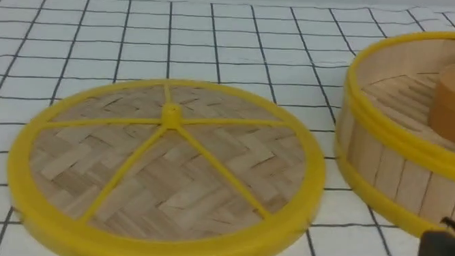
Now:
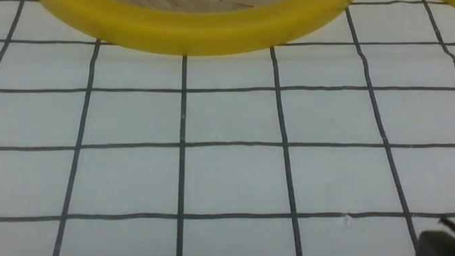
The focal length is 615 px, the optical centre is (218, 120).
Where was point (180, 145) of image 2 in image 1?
out of view
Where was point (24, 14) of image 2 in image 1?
[7, 238]
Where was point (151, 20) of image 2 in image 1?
[127, 248]
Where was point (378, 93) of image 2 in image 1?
out of view
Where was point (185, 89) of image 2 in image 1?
out of view
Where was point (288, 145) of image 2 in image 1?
out of view
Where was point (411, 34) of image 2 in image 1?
out of view
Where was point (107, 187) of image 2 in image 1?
out of view
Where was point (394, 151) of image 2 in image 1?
out of view
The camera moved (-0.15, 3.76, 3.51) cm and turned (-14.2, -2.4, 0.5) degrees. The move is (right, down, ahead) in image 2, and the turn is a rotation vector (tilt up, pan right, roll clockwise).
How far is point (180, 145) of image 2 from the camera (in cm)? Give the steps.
In image 1: out of view, so can't triangulate
Depth by eye ≈ 28.2 cm
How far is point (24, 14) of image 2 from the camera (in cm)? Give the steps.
In image 1: (7, 238)
Lens distortion: small
With the camera's turn undone = (7, 238) rotated by (14.2, 2.4, -0.5) degrees = (39, 85)
Parallax in y = 85 − 14 = 71 px
Pixels from centre = 85 − 120 = -35 px
Depth = (focal length × move down − pixels from centre × move ahead) ÷ parallax = (615 × 3.76 − (-35) × 3.51) ÷ 71 = (2312.4 − (-122.85)) ÷ 71 = 2435.25 ÷ 71 = 34.3 cm
